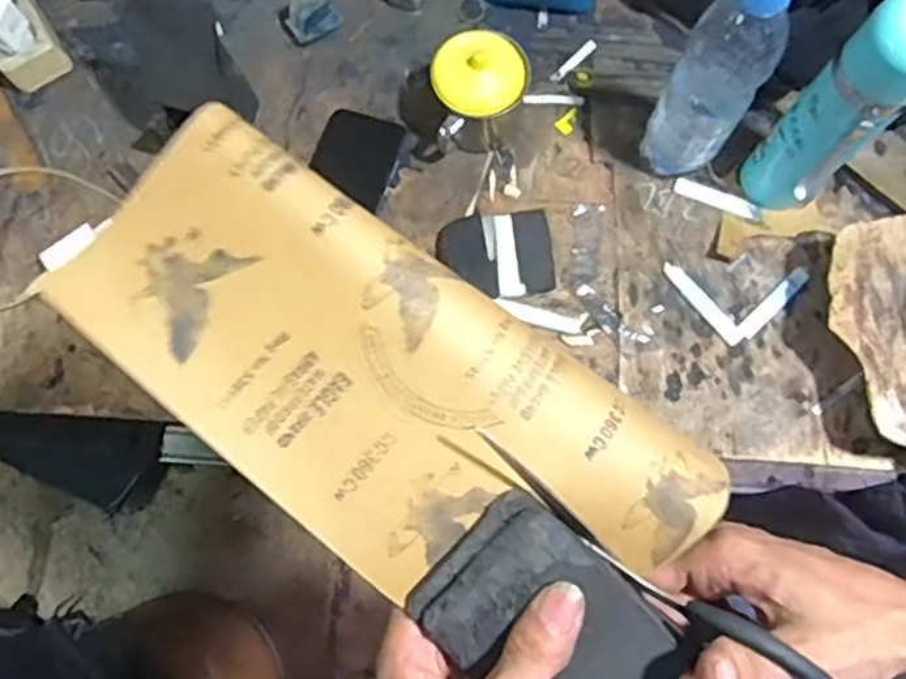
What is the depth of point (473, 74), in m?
0.644
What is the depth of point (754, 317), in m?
0.678
